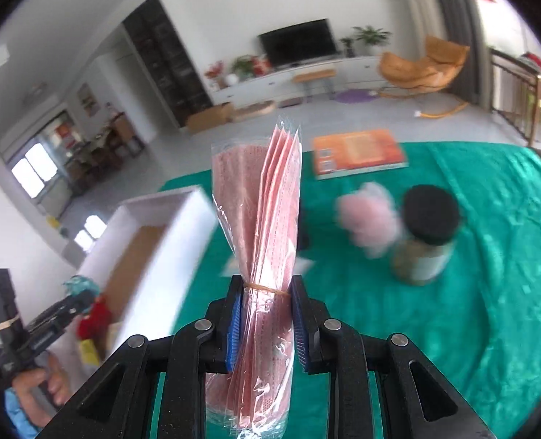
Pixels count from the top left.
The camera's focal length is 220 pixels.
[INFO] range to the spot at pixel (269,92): 2.512 meters
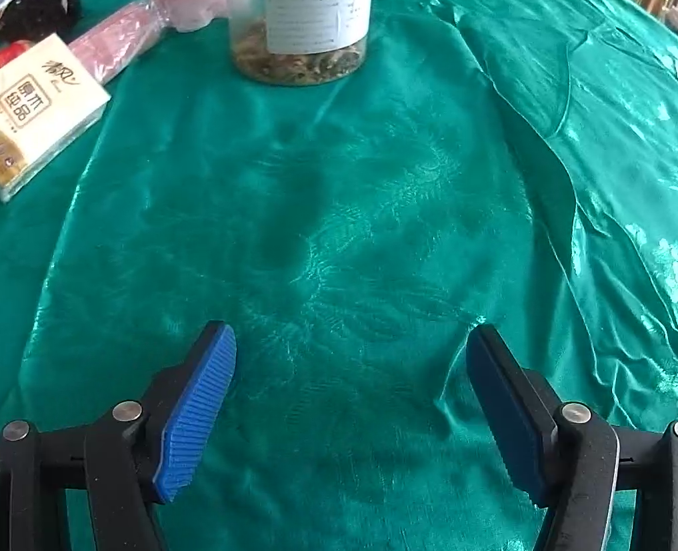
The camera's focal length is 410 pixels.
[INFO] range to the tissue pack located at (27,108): 0.142 meters
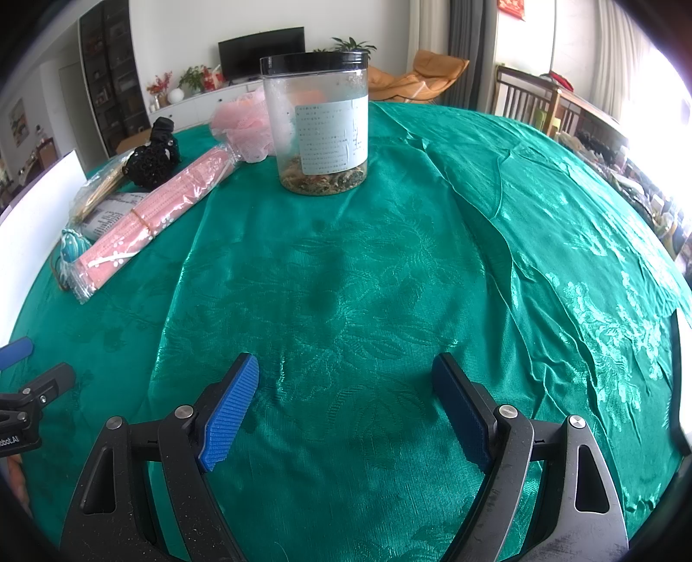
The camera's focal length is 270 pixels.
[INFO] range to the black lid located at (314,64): 0.132 meters
